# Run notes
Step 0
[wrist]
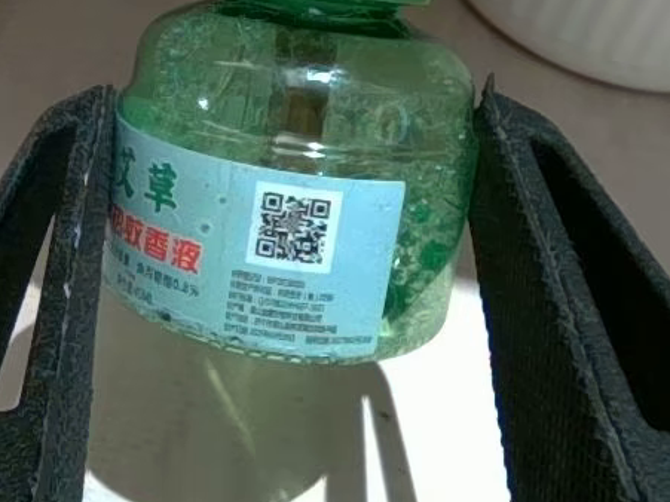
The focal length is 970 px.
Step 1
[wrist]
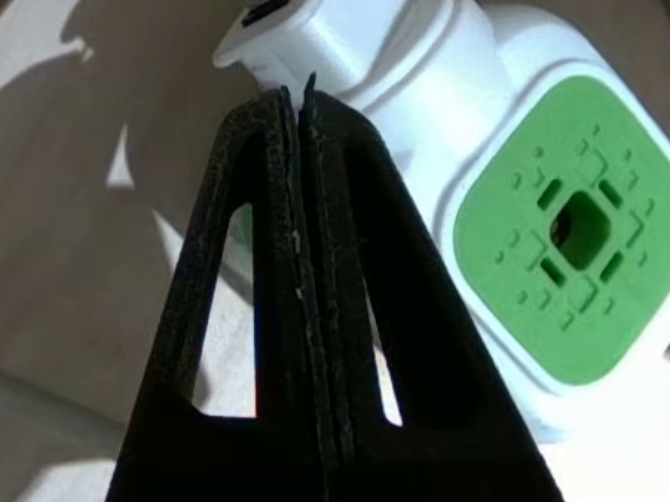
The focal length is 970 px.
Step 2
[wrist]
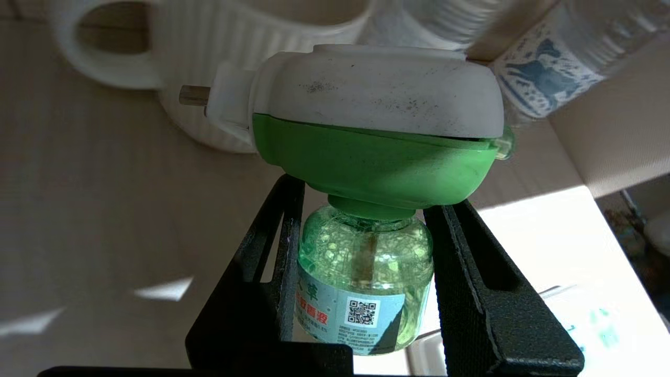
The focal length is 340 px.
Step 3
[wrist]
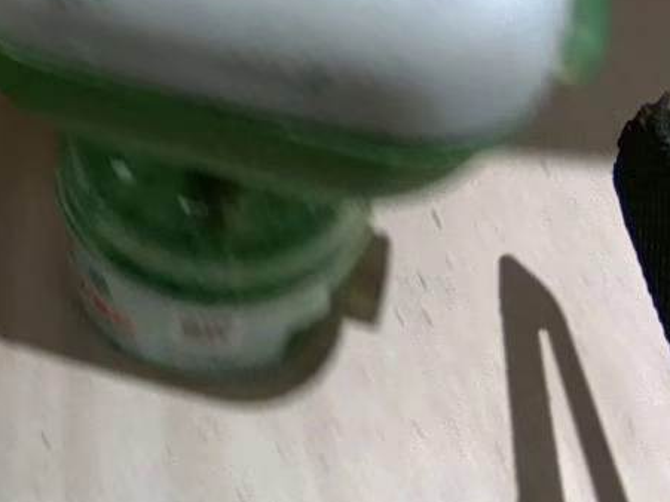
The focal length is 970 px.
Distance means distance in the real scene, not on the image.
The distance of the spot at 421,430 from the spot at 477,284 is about 28 mm.
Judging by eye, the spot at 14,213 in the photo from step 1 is 182 mm from the camera.
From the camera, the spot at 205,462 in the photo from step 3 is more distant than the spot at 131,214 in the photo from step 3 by 24 mm.
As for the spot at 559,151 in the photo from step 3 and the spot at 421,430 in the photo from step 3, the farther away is the spot at 559,151 in the photo from step 3.
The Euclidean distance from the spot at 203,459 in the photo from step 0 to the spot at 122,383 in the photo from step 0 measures 19 mm.
